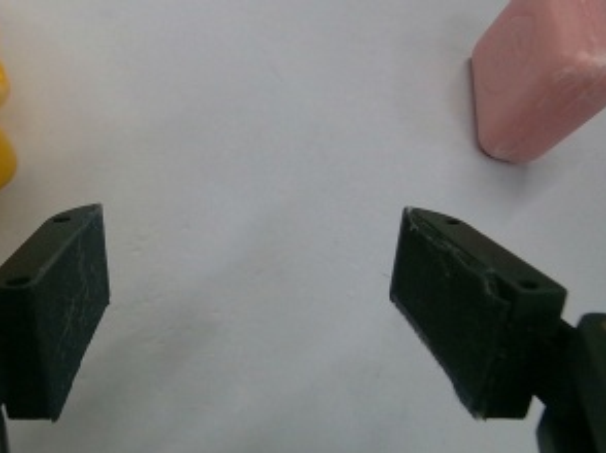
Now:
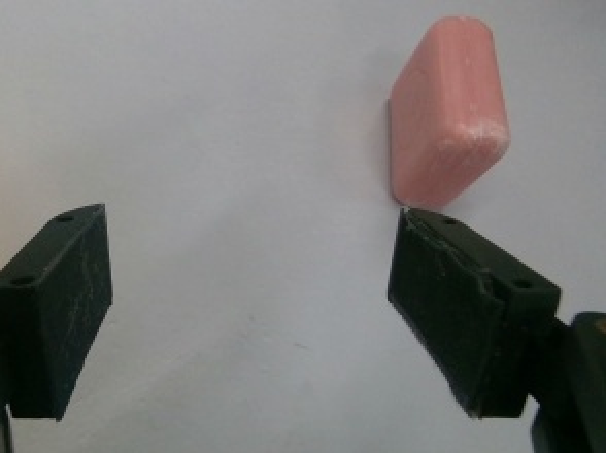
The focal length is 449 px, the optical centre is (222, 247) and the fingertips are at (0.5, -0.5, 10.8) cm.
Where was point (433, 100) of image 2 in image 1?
[543, 35]
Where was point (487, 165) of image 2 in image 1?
[603, 103]
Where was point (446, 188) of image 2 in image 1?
[548, 132]
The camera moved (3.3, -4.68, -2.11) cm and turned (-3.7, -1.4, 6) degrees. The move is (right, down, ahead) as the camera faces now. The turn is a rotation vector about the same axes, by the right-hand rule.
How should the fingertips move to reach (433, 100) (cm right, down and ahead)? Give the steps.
In image 1: (543, 35)
Lens distortion: small
Corrected for the turn = (543, 35) rotated by (3.7, 1.4, -6) degrees = (545, -41)
Disparity in y = -41 - 100 = -141 px
Pixels from centre = -41 - 247 = -288 px
Depth = (focal length × move down - pixels from centre × move ahead) / disparity = (449 × (-4.68) - (-288) × (-2.11)) / (-141) = (-2101.32 - 607.68) / (-141) = -2709 / (-141) = 19.2 cm
Right of the camera = (x - centre x) × depth / focal length = (433 - 222) × 19.2 / 449 = 9.0 cm
Down from the camera = (y - centre y) × depth / focal length = (100 - 247) × 19.2 / 449 = -6.3 cm
Offset = (right, down, depth) - fingertips = (9.0, -6.3, 19.2) - (0.5, -0.5, 10.8) = (8.5, -5.8, 8.4) cm
Between the fingers? no
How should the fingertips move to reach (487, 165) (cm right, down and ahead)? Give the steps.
In image 1: (603, 103)
Lens distortion: small
Corrected for the turn = (603, 103) rotated by (3.7, 1.4, -6) degrees = (613, 25)
Disparity in y = 25 - 165 = -140 px
Pixels from centre = 25 - 247 = -222 px
Depth = (focal length × move down - pixels from centre × move ahead) / disparity = (449 × (-4.68) - (-222) × (-2.11)) / (-140) = (-2101.32 - 468.42) / (-140) = -2569.74 / (-140) = 18.4 cm
Right of the camera = (x - centre x) × depth / focal length = (487 - 222) × 18.4 / 449 = 10.9 cm
Down from the camera = (y - centre y) × depth / focal length = (165 - 247) × 18.4 / 449 = -3.4 cm
Offset = (right, down, depth) - fingertips = (10.9, -3.4, 18.4) - (0.5, -0.5, 10.8) = (10.4, -2.9, 7.6) cm
Between the fingers? no
